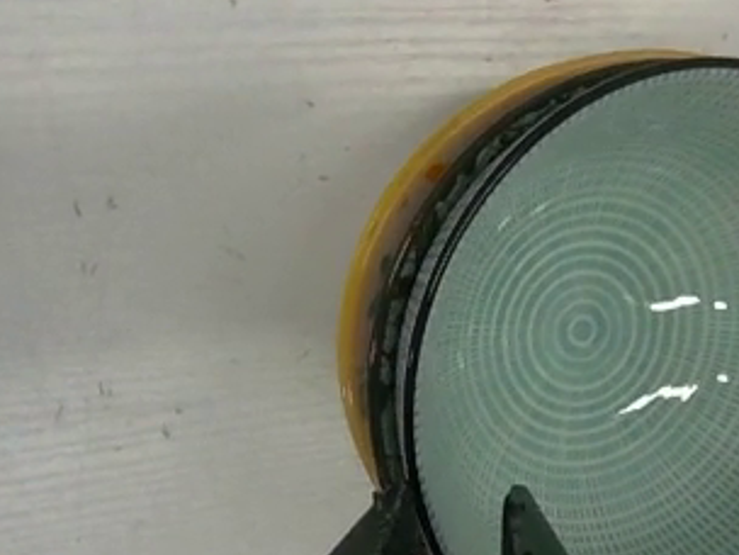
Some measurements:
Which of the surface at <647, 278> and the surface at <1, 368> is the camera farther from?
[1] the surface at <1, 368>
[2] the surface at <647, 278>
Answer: [1] the surface at <1, 368>
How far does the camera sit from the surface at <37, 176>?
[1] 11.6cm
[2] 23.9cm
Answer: [2] 23.9cm
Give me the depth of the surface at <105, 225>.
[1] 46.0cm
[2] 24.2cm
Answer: [2] 24.2cm
